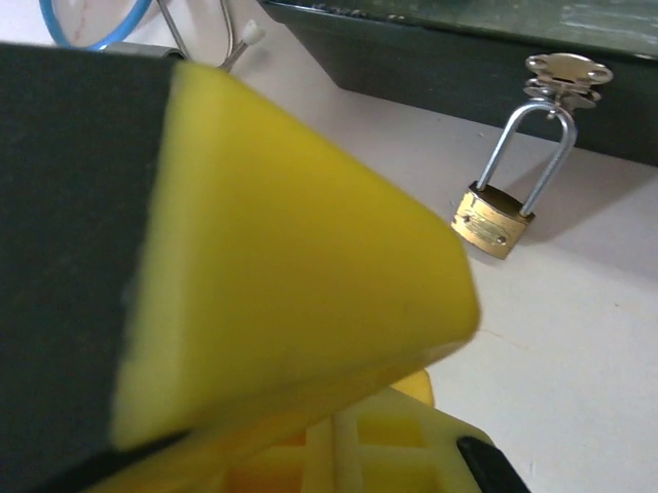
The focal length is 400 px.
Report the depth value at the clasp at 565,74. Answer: approx. 11.9 cm
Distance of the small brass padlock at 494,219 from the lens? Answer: approx. 17.3 cm
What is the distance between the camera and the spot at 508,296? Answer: approx. 18.9 cm
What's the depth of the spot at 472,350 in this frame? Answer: approx. 19.4 cm
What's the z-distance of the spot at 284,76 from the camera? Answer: approx. 24.5 cm
